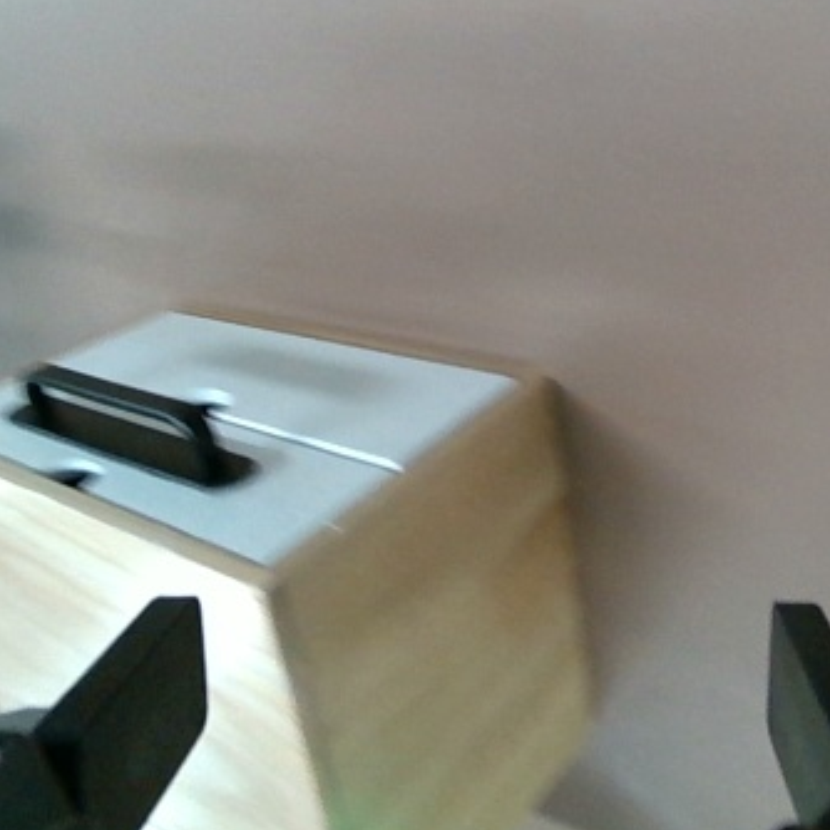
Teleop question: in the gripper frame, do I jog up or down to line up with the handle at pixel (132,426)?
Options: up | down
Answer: down
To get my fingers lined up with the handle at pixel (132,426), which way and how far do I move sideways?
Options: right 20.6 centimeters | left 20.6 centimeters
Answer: left 20.6 centimeters
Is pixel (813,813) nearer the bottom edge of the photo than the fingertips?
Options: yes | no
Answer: yes
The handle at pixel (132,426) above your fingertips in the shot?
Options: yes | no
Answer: yes
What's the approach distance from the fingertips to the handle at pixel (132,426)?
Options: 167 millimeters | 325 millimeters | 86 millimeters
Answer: 325 millimeters
